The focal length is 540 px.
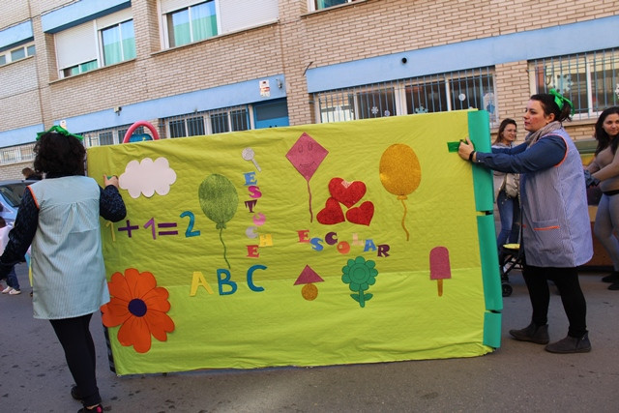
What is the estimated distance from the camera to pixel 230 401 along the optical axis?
11.2 feet

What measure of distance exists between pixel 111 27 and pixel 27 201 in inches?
534

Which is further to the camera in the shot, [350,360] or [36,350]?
[36,350]

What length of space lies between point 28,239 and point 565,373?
136 inches

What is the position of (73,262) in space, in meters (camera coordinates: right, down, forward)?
(-1.42, 0.34, 3.24)

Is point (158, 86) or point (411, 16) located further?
point (158, 86)

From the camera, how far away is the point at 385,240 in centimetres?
371

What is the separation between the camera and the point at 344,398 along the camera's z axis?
3.34 m

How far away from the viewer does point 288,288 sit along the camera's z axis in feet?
12.3

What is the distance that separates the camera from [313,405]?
129 inches

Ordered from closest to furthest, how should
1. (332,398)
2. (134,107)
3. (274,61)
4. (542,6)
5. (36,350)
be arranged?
(332,398)
(36,350)
(542,6)
(274,61)
(134,107)

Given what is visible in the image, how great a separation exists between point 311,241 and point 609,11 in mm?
8158

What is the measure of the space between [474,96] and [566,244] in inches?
286

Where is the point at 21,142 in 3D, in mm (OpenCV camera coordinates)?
(-9348, -2074, 17484)

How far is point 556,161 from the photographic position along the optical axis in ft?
11.8

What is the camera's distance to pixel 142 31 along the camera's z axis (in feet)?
45.8

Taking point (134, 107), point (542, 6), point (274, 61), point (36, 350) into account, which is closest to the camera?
point (36, 350)

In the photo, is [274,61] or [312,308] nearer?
[312,308]

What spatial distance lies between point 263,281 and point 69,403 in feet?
5.11

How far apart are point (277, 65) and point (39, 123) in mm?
9036

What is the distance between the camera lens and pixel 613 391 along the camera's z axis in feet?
10.5

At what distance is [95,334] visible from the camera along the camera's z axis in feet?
17.4

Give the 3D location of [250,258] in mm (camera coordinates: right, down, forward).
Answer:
(-410, 366, 3770)
